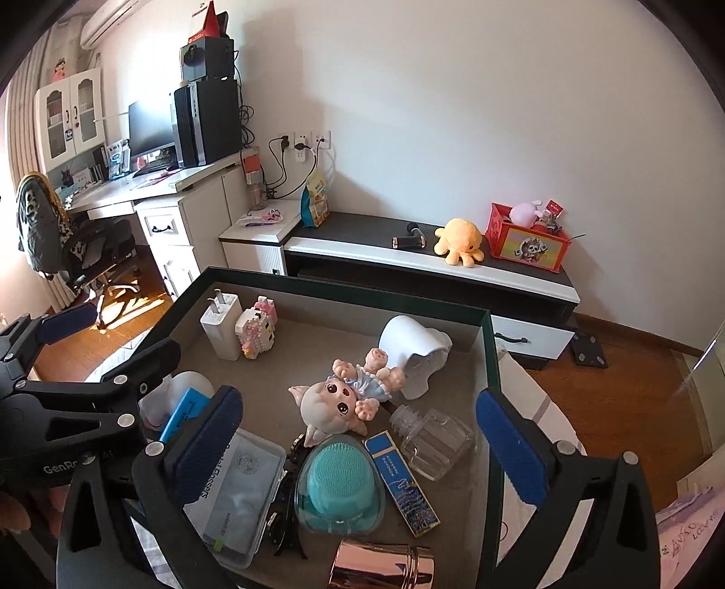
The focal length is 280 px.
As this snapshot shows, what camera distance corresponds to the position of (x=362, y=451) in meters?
0.17

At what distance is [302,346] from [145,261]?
222.5 cm

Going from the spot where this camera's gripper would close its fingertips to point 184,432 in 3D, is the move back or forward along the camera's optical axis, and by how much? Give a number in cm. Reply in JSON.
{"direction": "back", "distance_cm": 5.7}

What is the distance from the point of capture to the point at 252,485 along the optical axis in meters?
0.14

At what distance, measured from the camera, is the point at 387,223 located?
1177 millimetres

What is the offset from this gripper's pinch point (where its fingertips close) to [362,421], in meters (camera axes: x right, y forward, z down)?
(0.002, 0.059, 0.042)

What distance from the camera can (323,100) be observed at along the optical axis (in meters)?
0.93

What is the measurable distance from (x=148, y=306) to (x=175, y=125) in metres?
1.08

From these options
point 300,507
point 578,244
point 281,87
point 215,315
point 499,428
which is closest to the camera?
point 499,428

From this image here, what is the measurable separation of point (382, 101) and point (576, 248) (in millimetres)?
1144

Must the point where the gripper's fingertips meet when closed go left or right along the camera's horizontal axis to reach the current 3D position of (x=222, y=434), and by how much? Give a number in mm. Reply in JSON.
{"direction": "left", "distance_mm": 51}

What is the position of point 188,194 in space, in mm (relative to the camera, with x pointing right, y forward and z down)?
(-609, 810, -417)

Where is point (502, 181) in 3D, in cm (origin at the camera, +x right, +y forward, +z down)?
(62.2, 99.2, -55.4)

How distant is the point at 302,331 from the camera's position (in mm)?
273

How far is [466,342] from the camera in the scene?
0.25m

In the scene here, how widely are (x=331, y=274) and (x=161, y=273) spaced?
0.80 metres

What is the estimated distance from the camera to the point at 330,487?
140mm

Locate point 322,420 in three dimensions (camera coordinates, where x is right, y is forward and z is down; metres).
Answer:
(-0.023, 0.174, 0.073)

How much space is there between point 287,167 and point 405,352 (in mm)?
1230

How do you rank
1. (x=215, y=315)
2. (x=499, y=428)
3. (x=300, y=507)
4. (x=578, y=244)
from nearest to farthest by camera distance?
(x=499, y=428) → (x=300, y=507) → (x=215, y=315) → (x=578, y=244)

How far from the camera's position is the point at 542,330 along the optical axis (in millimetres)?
948

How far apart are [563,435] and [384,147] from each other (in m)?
1.17

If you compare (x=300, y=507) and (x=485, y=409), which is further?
(x=300, y=507)

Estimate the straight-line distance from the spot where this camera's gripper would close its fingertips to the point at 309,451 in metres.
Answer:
0.08

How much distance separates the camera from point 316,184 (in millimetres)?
1085

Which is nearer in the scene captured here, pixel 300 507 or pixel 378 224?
pixel 300 507

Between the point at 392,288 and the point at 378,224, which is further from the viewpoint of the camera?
the point at 378,224
